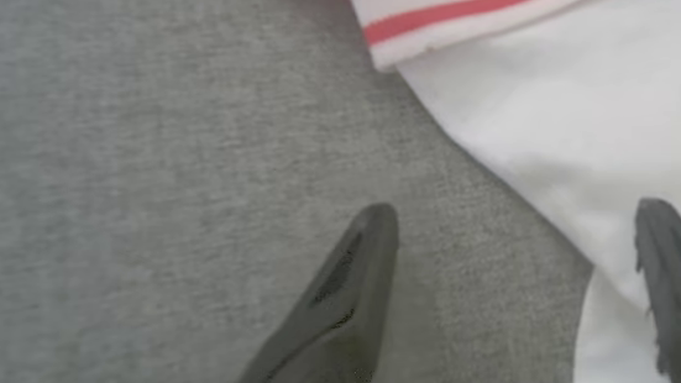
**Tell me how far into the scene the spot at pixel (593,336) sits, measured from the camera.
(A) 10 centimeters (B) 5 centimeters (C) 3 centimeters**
A

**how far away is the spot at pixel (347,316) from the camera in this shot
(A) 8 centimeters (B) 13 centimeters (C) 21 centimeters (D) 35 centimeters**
A

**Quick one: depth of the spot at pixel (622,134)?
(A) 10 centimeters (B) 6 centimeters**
A

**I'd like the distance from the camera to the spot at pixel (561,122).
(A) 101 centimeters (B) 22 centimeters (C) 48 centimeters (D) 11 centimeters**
D

